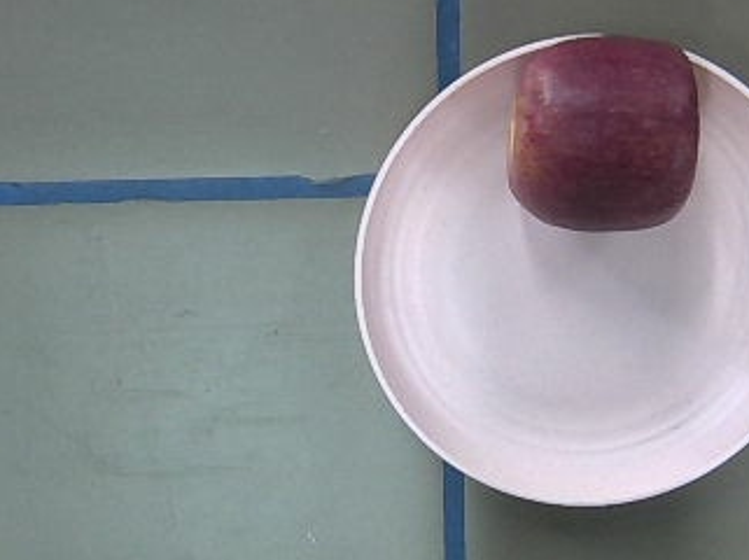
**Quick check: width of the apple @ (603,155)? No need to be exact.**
Maybe 7 cm.

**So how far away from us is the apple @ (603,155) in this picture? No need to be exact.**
It's roughly 39 cm from the lens.

